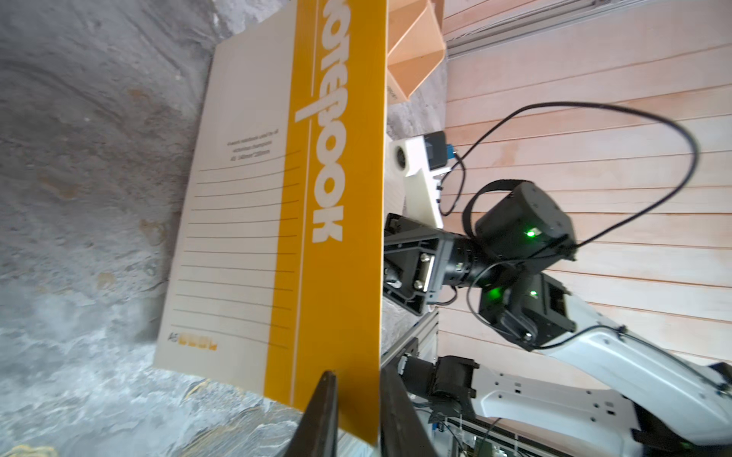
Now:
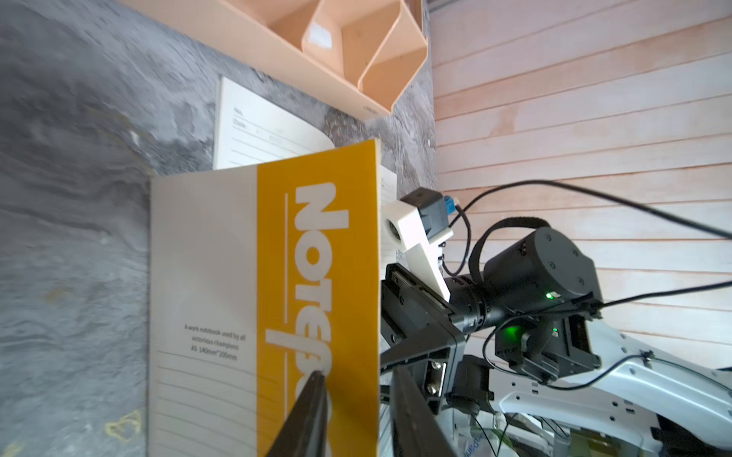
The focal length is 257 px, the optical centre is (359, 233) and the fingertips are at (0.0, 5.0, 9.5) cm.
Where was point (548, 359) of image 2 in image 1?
[527, 317]
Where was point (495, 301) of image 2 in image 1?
[482, 253]
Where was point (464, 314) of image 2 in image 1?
[453, 259]
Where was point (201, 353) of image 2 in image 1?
[239, 160]
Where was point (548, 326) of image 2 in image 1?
[528, 278]
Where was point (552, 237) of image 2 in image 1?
[536, 190]
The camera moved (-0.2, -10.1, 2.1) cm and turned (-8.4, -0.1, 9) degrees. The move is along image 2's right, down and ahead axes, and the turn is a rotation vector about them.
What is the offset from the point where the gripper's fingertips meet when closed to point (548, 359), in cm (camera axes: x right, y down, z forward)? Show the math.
Match in image 1: (527, 317)
Lens distortion: small
With the camera's turn undone = (527, 317) rotated by (8.4, 0.1, -9) degrees = (531, 251)
Disparity in y = 251 - 359 = -108 px
Pixels from centre = 251 - 233 = 18 px
Depth = (focal length * move down - pixels from centre * move ahead) / disparity = (257 * (-10.1) - 18 * 2.1) / (-108) = (-2595.7 - 37.8) / (-108) = -2633.5 / (-108) = 24.4 cm
Right of the camera: about 18.1 cm
Down from the camera: about 11.2 cm
From the fingertips = (right, down, depth) - fingertips = (18.1, 11.2, 24.4) - (0.0, 5.0, 9.5) = (18.1, 6.2, 14.9) cm
Would closing now pinch that exact spot? no
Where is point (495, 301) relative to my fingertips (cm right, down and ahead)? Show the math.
Match in image 1: (482, 253)
Lens distortion: small
With the camera's turn undone = (482, 253) rotated by (8.4, 0.1, -9) degrees = (482, 196)
Disparity in y = 196 - 301 = -105 px
Pixels from centre = 196 - 233 = -37 px
Depth = (focal length * move down - pixels from centre * move ahead) / disparity = (257 * (-10.1) - (-37) * 2.1) / (-105) = (-2595.7 - (-77.7)) / (-105) = -2518 / (-105) = 24.0 cm
Right of the camera: about 12.7 cm
Down from the camera: about 5.9 cm
From the fingertips = (right, down, depth) - fingertips = (12.7, 5.9, 24.0) - (0.0, 5.0, 9.5) = (12.7, 0.9, 14.5) cm
Would closing now pinch that exact spot? no
